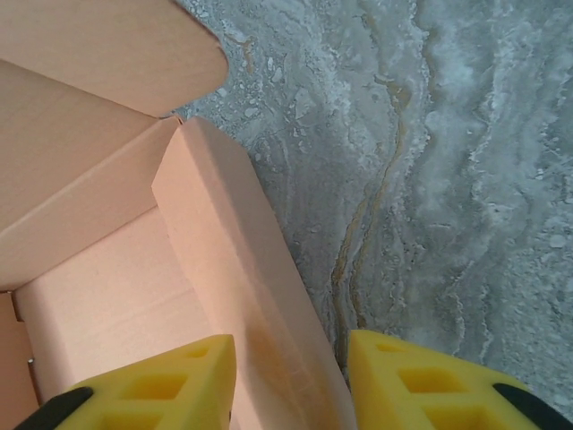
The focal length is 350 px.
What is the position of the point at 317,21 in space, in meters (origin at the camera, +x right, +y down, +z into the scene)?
(0.011, -0.072, 0.129)

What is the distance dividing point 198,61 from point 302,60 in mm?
66

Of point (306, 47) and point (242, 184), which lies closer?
point (242, 184)

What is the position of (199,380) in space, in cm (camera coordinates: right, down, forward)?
(-1.7, 3.2, 6.7)

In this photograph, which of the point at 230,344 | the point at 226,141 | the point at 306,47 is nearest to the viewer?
the point at 230,344

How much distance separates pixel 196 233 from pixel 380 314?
67 millimetres

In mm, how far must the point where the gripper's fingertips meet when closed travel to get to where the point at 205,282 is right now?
30

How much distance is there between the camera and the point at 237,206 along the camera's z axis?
93 mm

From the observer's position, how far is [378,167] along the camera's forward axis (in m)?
0.120

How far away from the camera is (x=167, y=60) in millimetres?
71

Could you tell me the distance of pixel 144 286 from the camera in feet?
0.493

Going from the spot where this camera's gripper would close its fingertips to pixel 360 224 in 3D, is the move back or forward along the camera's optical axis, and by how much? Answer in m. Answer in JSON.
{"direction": "forward", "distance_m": 0.028}

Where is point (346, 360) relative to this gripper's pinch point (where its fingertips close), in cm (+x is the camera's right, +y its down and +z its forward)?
(1.9, 1.5, 2.9)

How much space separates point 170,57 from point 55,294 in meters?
0.150

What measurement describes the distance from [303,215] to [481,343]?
7.0 cm

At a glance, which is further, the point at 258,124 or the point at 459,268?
the point at 258,124

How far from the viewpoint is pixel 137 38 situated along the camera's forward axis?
6.3 centimetres

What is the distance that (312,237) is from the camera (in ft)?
0.417

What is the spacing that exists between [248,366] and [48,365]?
135 mm

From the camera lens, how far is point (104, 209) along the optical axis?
0.416 ft

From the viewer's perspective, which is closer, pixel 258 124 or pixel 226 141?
pixel 226 141

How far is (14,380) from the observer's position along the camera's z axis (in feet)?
0.540

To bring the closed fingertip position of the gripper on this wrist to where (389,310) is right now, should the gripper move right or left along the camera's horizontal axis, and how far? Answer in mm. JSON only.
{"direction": "right", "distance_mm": 33}

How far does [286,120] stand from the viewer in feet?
0.432

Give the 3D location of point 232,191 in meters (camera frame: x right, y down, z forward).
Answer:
(-0.015, -0.006, 0.094)

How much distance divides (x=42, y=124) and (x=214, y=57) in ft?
0.131

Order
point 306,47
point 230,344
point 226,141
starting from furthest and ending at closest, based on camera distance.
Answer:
point 306,47 > point 226,141 > point 230,344
